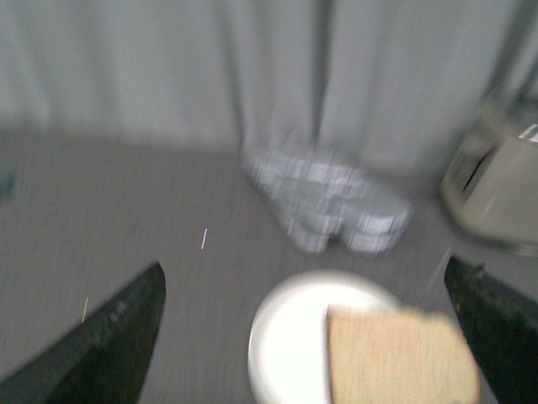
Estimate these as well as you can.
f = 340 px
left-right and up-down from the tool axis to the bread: 5.0 inches right / 9.2 inches down.
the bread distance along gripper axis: 5.4 inches.
